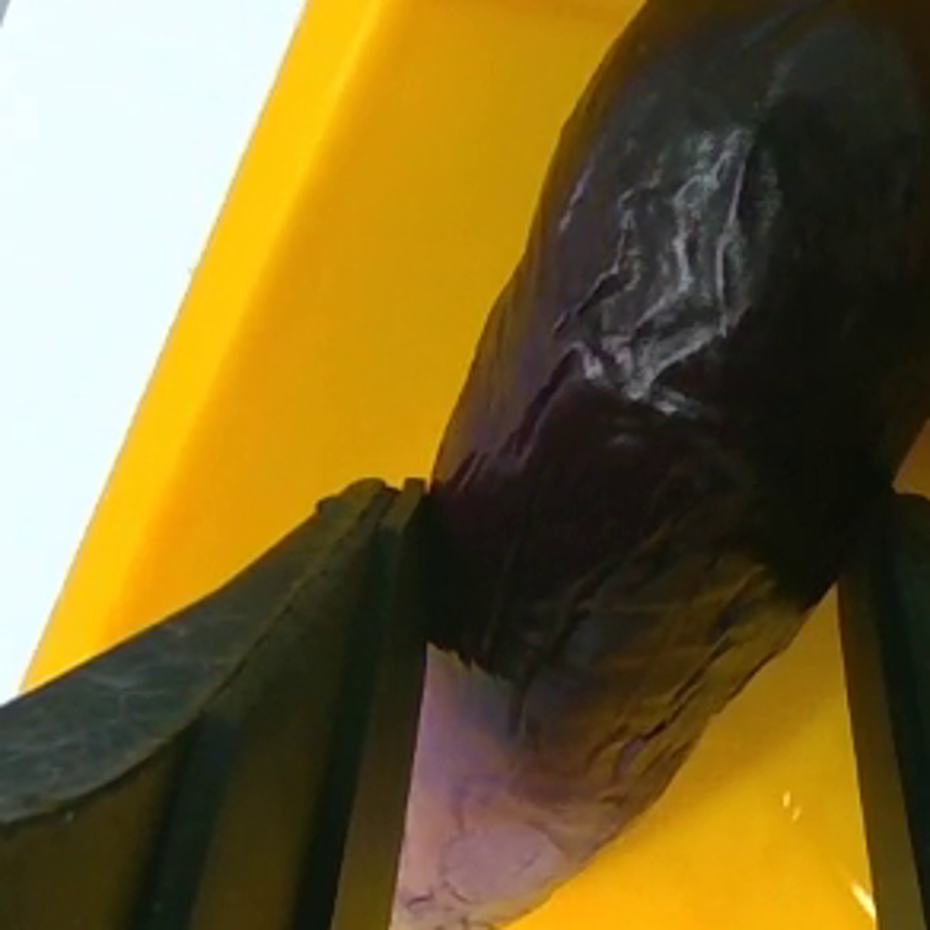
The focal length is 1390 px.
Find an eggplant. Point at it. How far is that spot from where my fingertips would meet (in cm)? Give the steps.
Where the fingertips would meet: at (636, 512), depth ≈ 14.9 cm
Eggplant: at (746, 310), depth ≈ 11.1 cm
Forward = object depth - fingertip depth = 11.1 - 14.9 = -3.8 cm
Right of the fingertips ≈ 1.0 cm
Down from the fingertips ≈ -2.1 cm
Straight-line distance = √(forward² + right² + down²) = √((-3.8)² + 1.0² + (-2.1)²) = 4.5 cm
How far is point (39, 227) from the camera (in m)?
0.308
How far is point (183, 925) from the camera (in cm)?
7.0
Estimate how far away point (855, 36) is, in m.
0.108
